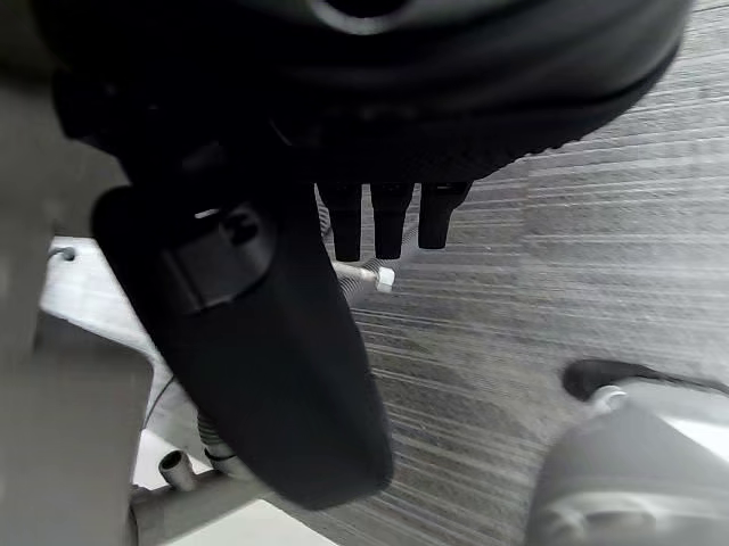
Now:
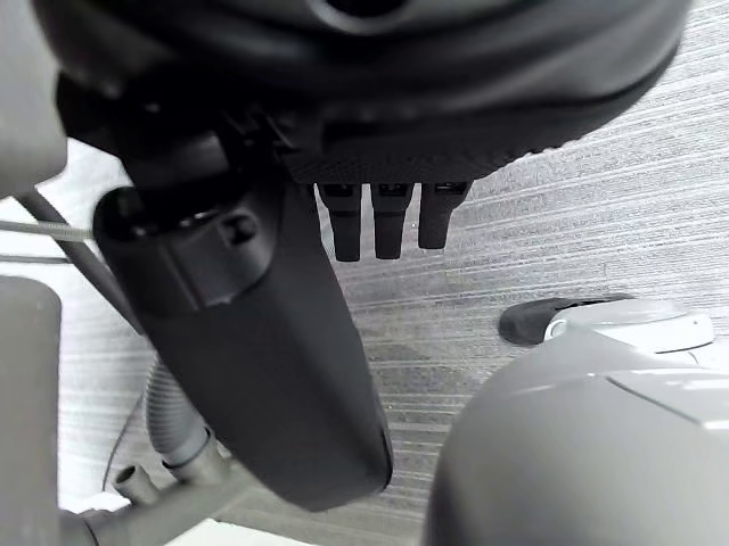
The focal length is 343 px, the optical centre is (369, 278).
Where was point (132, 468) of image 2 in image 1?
[178, 454]
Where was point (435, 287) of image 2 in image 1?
[499, 318]
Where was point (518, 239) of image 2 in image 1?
[608, 288]
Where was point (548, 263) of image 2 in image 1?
[637, 322]
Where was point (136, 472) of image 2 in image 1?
[181, 462]
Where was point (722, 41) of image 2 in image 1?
out of view
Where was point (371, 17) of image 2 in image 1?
on the gripper
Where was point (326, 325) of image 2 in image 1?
on the gripper
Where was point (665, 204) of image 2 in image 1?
out of view
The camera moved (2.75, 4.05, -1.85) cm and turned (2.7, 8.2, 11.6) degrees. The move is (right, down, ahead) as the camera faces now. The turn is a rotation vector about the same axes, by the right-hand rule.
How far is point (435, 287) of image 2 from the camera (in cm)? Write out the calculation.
Match in image 1: (499, 318)
Lens distortion: small
With the camera's turn undone = (499, 318) rotated by (-2.7, -8.2, -11.6) degrees = (453, 311)
Shift in y = 311 − 287 = 24 px
Pixels from centre = 311 − 278 = 33 px
Depth = (focal length × move down − pixels from centre × move ahead) ÷ shift = (343 × 4.05 − 33 × (-1.85)) ÷ 24 = (1389.15 − (-61.05)) ÷ 24 = 1450.2 ÷ 24 = 60.4 cm
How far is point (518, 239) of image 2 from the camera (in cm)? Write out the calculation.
Match in image 1: (608, 288)
Lens distortion: small
With the camera's turn undone = (608, 288) rotated by (-2.7, -8.2, -11.6) degrees = (540, 263)
Shift in y = 263 − 239 = 24 px
Pixels from centre = 263 − 278 = -15 px
Depth = (focal length × move down − pixels from centre × move ahead) ÷ shift = (343 × 4.05 − (-15) × (-1.85)) ÷ 24 = (1389.15 − 27.75) ÷ 24 = 1361.4 ÷ 24 = 56.7 cm
